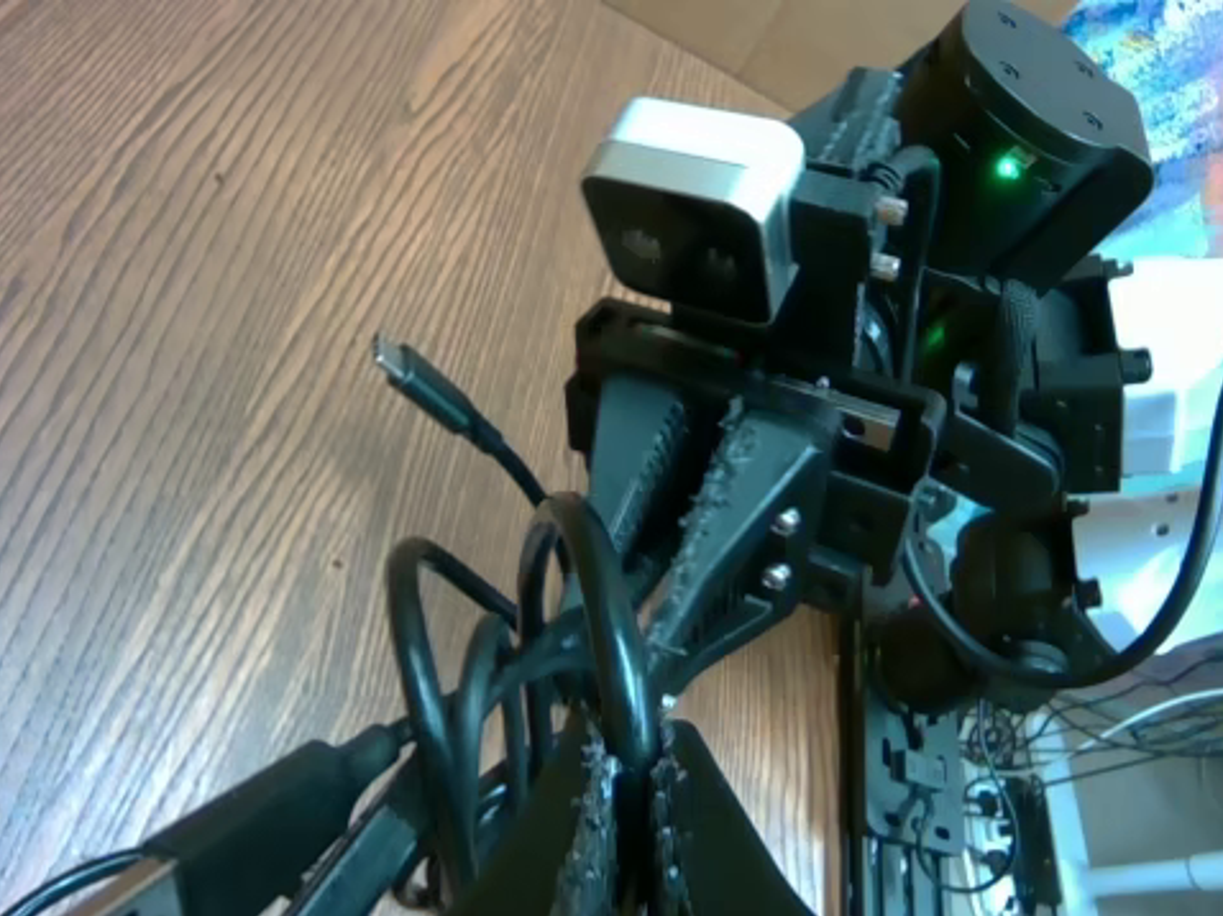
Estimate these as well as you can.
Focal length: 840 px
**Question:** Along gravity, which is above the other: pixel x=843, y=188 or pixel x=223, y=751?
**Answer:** Pixel x=843, y=188 is higher.

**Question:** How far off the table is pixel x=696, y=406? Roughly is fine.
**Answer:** Its height is 0.25 m.

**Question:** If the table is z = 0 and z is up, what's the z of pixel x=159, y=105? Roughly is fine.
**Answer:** It's 0.00 m up.

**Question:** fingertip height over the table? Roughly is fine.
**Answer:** The drop is 0.31 m.

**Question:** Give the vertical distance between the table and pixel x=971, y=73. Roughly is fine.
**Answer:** It's 0.32 m up.

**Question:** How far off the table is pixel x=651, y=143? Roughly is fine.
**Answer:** Its height is 0.30 m.

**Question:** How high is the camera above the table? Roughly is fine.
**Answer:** The camera is at 0.40 m.

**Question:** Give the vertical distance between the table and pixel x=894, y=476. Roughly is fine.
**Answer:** It's 0.26 m up.

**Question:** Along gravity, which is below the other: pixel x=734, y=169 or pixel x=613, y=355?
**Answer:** It's pixel x=613, y=355.

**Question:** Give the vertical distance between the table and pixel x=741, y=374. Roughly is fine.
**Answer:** Its height is 0.26 m.

